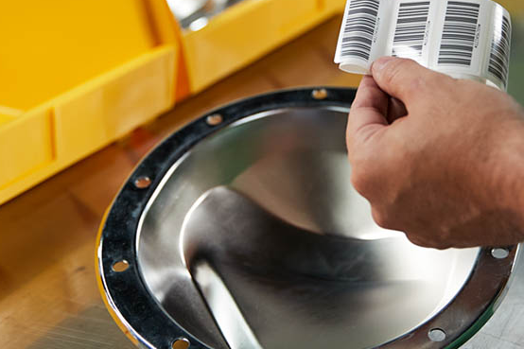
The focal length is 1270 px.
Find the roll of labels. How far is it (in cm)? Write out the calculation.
Pixel: (427, 34)
Edge pixels: (341, 24), (509, 43)
Size in the image = sqrt((509 - 341)^2 + (43 - 24)^2) = 169 px
Real size: about 9.6 cm
Distance = focal length * real size / size in the image = 1270 * 9.6 / 169 = 72.1 cm
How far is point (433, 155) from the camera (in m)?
0.628
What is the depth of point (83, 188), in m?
0.856
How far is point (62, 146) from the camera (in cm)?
85.7
